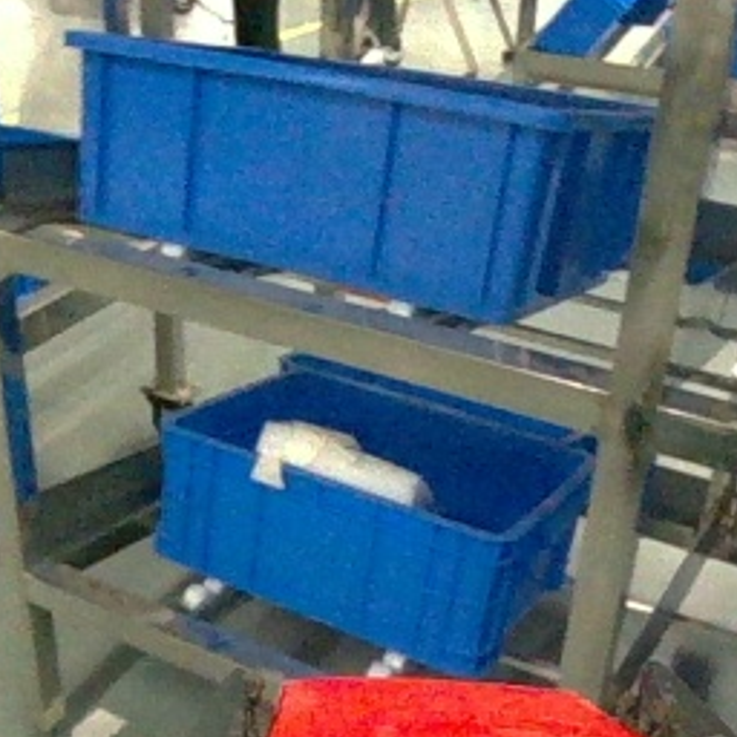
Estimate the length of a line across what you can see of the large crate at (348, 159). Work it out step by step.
Physical span ≈ 17.7 cm
Edge pixels: (330, 278), (363, 68)
Apparent span = √((363 - 330)² + (278 - 68)²) = 213 px
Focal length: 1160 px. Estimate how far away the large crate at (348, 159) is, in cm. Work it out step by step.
Distance = focal length × physical span / apparent span = 1160 × 17.7 / 213 = 96.4 cm
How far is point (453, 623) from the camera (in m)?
1.19
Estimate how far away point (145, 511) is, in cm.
151.8
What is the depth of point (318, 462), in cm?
122.4
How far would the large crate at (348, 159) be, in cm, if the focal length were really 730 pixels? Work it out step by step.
Distance = focal length × physical span / apparent span = 730 × 17.7 / 213 = 60.7 cm
